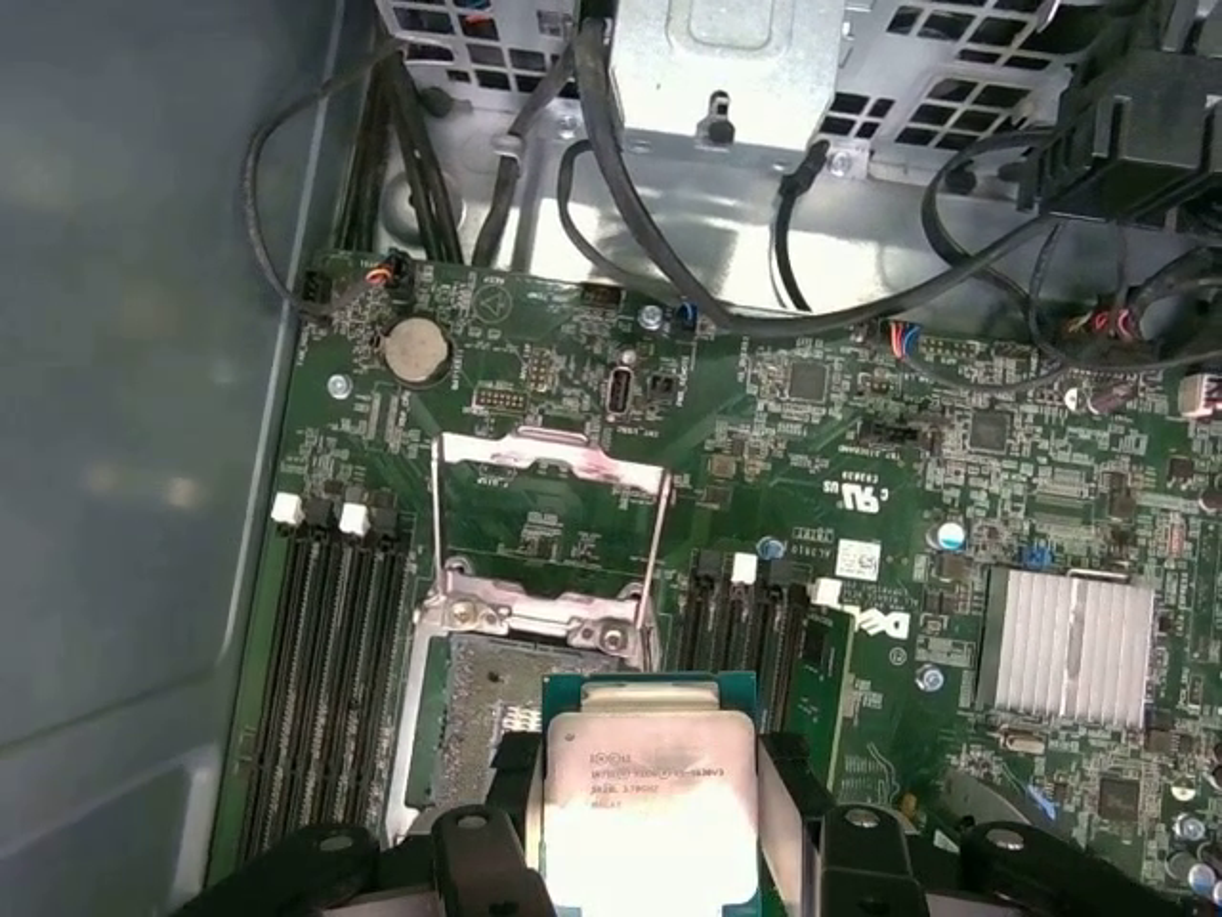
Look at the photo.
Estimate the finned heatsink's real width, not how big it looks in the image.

roughly 1.8 inches

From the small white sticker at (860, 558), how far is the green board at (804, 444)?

roughly 1.5 inches

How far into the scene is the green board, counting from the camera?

Close to 9.3 inches.

